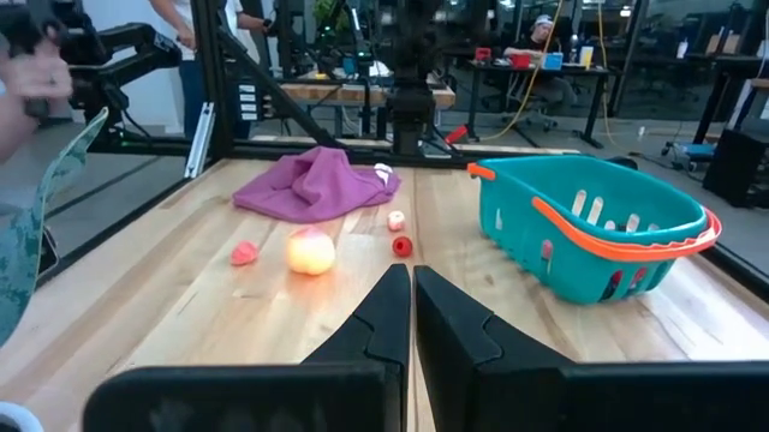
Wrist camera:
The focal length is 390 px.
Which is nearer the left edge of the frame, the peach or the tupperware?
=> the peach
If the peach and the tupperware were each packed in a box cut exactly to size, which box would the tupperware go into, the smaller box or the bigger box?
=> the bigger box
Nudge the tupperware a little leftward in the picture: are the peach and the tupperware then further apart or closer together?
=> closer together
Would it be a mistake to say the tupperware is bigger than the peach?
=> no
